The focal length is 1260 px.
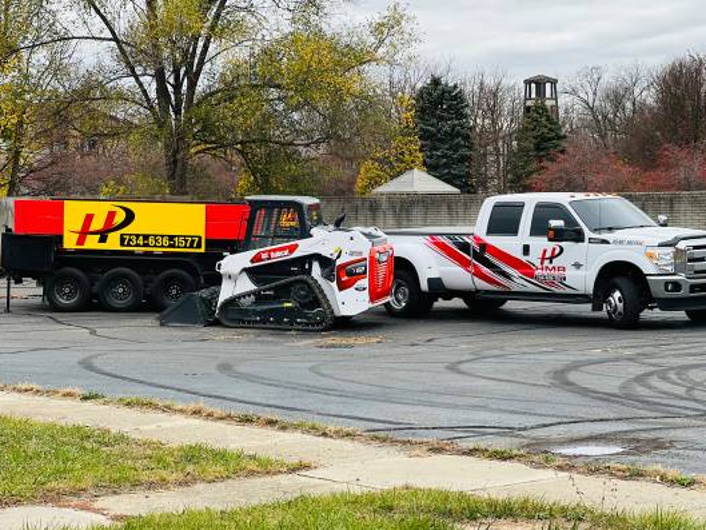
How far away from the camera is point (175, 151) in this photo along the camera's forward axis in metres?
37.4

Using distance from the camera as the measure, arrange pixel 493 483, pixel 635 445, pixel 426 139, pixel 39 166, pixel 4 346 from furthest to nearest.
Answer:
pixel 426 139 > pixel 39 166 > pixel 4 346 > pixel 635 445 > pixel 493 483

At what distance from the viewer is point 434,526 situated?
23.2 feet

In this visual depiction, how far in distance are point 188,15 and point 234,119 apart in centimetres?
362

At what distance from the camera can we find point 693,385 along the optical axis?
14.2 metres

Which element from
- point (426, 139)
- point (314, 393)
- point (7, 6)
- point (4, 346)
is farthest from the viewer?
point (426, 139)

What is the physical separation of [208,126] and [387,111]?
5284 mm

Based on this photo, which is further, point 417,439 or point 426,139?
point 426,139

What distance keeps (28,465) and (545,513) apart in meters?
3.93

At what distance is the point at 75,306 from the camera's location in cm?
2572

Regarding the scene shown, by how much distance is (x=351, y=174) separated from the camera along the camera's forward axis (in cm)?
4667

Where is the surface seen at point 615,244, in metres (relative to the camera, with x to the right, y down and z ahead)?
(4.32, -0.33, 20.71)

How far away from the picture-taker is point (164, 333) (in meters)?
21.8

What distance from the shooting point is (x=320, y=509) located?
7.68 meters

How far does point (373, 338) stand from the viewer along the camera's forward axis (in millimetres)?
20442

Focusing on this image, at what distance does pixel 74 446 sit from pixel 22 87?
27.3 m

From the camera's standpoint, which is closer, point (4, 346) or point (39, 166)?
point (4, 346)

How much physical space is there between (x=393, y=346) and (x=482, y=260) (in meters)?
3.80

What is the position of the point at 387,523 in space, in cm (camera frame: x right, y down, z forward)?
(20, 146, 716)

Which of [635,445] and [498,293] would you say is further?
[498,293]

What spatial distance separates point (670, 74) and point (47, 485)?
6322cm

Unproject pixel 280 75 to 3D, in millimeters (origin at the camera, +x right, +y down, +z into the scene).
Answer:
(-2034, -5349, 35687)

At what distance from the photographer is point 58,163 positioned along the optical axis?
50.3 m
